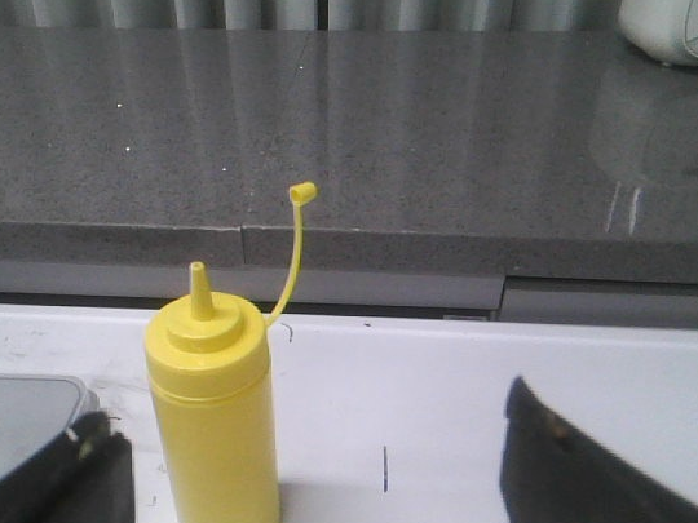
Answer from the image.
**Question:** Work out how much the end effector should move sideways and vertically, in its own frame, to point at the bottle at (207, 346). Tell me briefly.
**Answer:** You'd move 4.7 centimetres left and 6.1 centimetres down.

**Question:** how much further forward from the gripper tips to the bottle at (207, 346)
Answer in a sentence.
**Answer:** Ignoring sideways offset, the bottle at (207, 346) is ahead of the fingertips along the gripper's pointing direction by 16.6 centimetres.

